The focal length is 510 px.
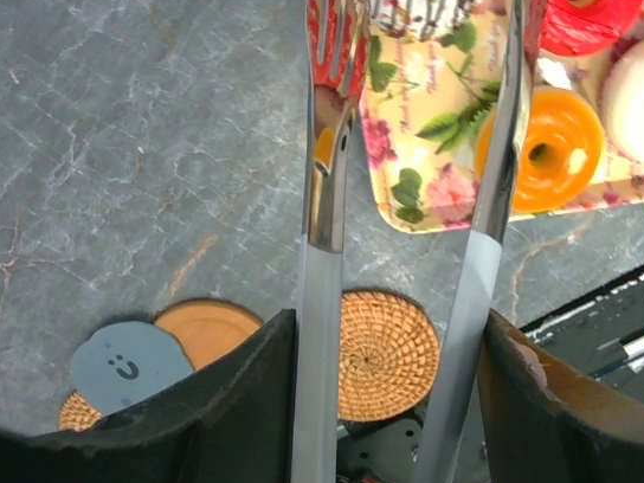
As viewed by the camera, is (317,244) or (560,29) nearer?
(317,244)

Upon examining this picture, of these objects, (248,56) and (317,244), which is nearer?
(317,244)

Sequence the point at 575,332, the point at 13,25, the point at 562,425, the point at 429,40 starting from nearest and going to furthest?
the point at 562,425 → the point at 429,40 → the point at 13,25 → the point at 575,332

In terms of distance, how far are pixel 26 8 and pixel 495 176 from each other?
0.276 metres

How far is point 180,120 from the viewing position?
305mm

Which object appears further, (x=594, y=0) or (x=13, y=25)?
(x=13, y=25)

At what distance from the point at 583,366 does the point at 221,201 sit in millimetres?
275

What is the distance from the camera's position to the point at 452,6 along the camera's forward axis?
0.236 metres

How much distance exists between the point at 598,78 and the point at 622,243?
0.109 metres

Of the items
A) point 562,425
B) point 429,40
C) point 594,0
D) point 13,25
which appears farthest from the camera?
point 13,25

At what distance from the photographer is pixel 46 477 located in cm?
4.7

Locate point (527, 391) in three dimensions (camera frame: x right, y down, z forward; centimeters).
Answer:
(3.6, 2.6, 8.5)

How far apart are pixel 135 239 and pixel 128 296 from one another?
42 millimetres

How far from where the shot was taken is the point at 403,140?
0.293 meters

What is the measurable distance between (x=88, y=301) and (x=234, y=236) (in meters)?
0.110

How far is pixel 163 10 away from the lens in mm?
283

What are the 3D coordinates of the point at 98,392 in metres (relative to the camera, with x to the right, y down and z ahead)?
(-0.152, 0.105, 0.374)

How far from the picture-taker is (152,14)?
28.4 centimetres

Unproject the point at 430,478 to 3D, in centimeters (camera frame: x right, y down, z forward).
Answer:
(2.6, 5.6, 11.7)

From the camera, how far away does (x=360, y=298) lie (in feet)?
1.095

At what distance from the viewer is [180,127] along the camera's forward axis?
12.06 inches

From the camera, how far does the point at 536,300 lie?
0.330m

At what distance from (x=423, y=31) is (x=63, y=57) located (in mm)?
194
